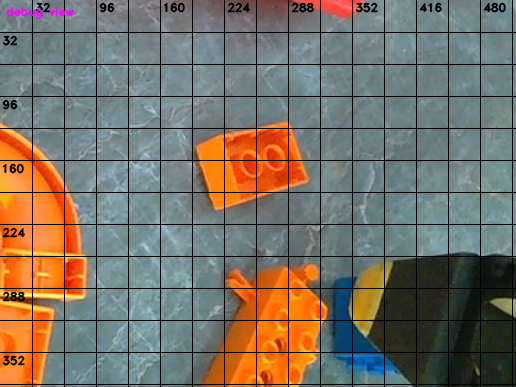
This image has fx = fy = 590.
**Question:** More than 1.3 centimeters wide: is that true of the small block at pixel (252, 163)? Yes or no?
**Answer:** Yes.

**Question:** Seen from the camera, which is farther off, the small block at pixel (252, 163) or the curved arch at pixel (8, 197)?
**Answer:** The small block.

